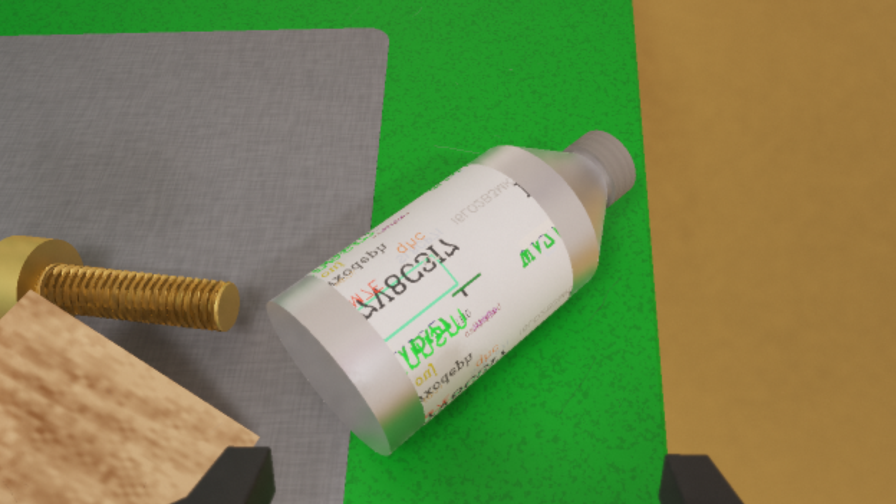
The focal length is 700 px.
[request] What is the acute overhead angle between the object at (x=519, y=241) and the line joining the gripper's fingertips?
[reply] 45 degrees
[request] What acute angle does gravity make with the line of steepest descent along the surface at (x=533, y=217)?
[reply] 61 degrees
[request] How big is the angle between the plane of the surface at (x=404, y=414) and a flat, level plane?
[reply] 77 degrees
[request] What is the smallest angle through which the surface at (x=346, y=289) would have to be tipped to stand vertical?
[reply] 85 degrees
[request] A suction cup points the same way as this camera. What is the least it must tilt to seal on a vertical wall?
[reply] 51 degrees
